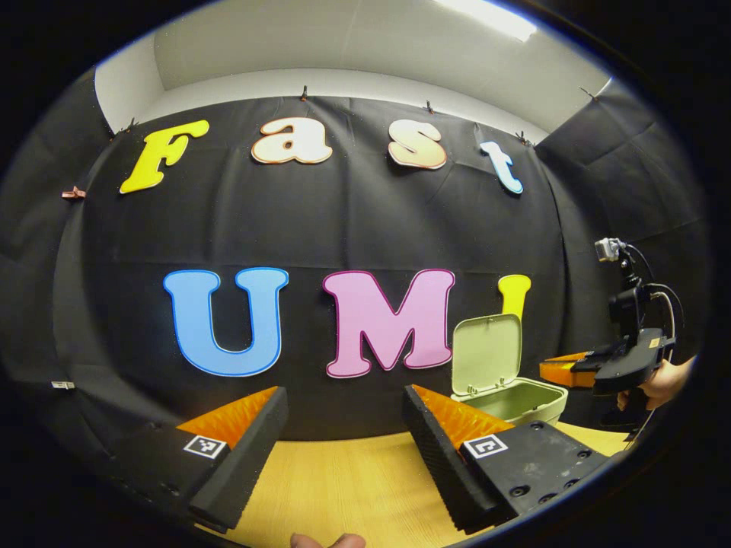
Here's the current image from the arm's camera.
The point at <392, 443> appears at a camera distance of 22 inches.
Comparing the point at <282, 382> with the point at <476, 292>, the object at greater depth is the point at <476, 292>.
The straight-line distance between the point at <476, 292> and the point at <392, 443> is 23 inches.
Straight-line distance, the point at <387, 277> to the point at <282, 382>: 17 inches.
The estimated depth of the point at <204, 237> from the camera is 21 inches.
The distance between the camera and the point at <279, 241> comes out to 23 inches.
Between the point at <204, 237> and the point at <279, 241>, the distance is 8 inches.
